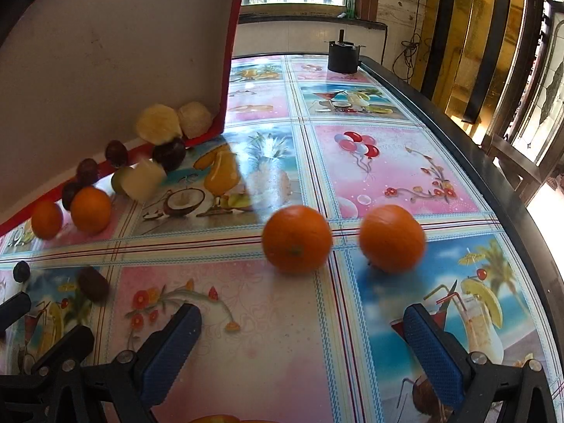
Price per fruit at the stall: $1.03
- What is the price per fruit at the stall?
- The price per fruit is $1.03.
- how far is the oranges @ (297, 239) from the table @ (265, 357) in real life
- 54 mm.
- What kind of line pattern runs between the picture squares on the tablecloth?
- Plaid-like stripes
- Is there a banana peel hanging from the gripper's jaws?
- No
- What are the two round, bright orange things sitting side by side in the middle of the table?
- They are oranges, or similar citrus fruits.
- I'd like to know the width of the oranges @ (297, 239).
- 33 mm.
